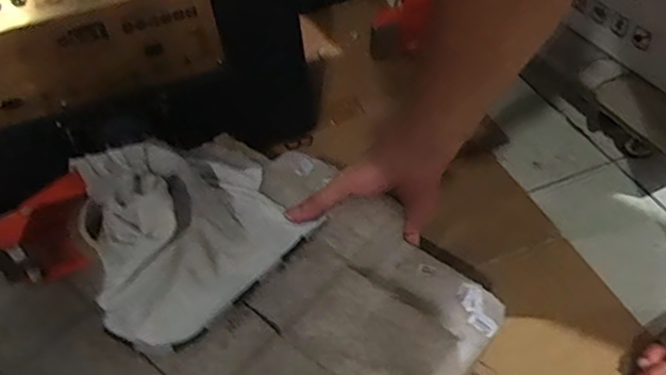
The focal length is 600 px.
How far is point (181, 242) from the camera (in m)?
0.456
